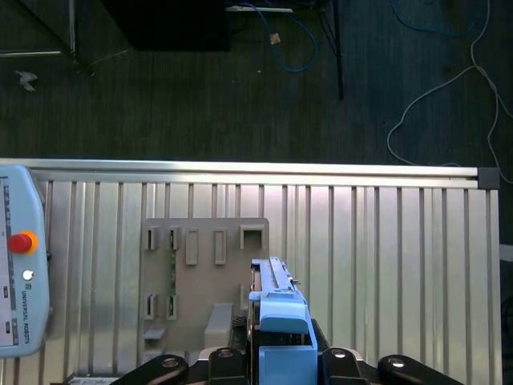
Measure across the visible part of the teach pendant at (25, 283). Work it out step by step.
Physical span ≈ 28.9 cm
Edge pixels: (25, 167), (25, 355)
Apparent span = 355 - 167 = 188 px
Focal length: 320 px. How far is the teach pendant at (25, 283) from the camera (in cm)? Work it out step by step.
Distance = focal length * physical span / apparent span = 320 * 28.9 / 188 = 49.2 cm
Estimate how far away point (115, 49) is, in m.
1.394
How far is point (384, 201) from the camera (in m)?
0.547
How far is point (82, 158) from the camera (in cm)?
136.0
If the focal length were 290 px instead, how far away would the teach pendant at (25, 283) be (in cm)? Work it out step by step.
Distance = focal length * physical span / apparent span = 290 * 28.9 / 188 = 44.6 cm
